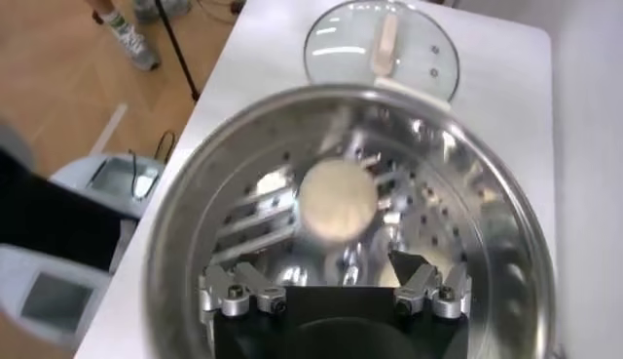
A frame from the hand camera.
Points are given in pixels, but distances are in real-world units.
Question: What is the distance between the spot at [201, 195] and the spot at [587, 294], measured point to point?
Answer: ~48.6 centimetres

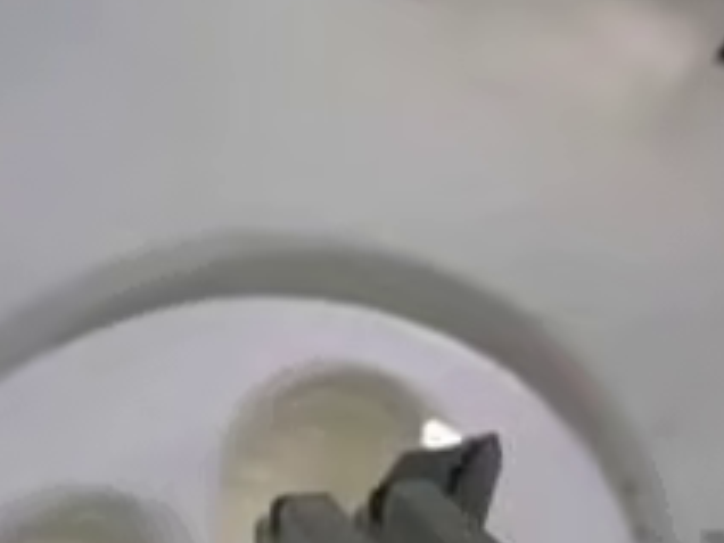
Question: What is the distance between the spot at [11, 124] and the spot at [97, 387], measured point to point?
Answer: ~10.3 centimetres

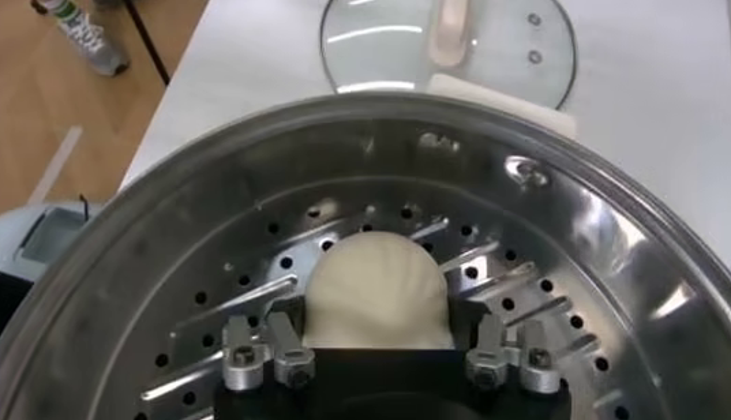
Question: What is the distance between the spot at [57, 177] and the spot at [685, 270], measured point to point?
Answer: ~148.7 centimetres

